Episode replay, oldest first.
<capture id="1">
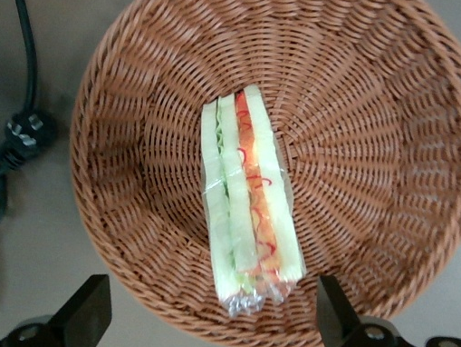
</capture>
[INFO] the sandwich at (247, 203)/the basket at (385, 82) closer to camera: sandwich
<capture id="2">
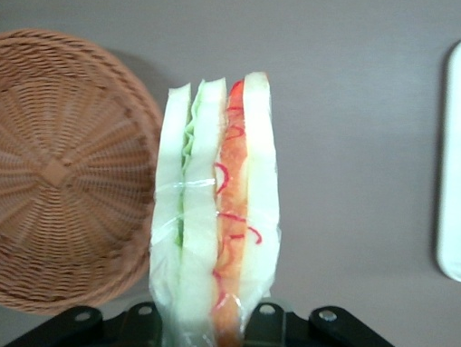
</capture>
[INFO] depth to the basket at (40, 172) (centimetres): 40.3
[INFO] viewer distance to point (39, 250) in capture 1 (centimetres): 33.3
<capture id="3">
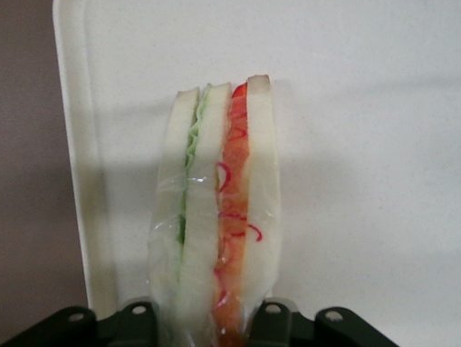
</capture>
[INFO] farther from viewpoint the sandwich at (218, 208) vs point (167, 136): point (167, 136)
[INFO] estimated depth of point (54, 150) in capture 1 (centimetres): 31.6
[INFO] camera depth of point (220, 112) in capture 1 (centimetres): 26.0
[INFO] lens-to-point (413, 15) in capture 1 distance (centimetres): 22.3
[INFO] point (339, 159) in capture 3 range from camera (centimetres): 18.4
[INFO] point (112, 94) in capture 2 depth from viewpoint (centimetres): 38.0
